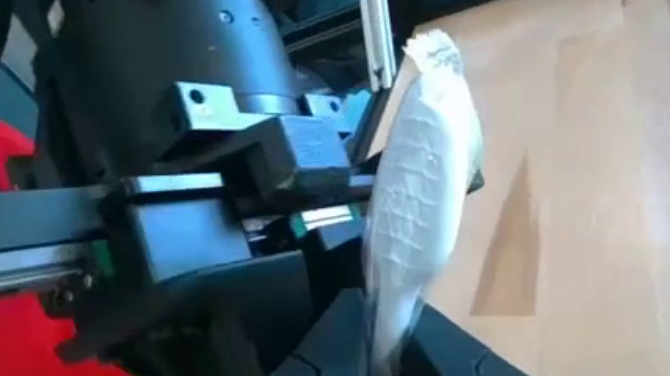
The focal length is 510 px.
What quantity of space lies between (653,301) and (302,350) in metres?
0.189

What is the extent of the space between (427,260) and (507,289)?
174 millimetres

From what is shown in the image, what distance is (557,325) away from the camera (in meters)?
0.214

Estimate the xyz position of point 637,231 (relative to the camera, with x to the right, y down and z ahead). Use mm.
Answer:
(137, 20, 229)

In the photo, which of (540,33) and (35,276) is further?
(540,33)

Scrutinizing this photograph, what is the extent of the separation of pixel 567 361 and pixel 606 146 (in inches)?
5.00

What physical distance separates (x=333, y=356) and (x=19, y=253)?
2.60 inches

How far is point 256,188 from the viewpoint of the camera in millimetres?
114

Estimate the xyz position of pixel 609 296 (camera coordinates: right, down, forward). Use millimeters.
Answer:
(117, 46, 213)

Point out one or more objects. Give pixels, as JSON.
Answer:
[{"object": "crinkled clear wrapper", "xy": [418, 173]}]

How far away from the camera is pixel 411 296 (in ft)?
0.271

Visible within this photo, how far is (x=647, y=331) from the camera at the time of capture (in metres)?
0.196

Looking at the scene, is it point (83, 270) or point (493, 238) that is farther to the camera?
point (493, 238)

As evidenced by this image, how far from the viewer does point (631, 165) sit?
0.257m

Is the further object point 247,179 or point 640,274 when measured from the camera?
point 640,274

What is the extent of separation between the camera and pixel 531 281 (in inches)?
9.24

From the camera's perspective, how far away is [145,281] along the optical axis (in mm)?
98

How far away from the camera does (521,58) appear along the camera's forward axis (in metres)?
0.363
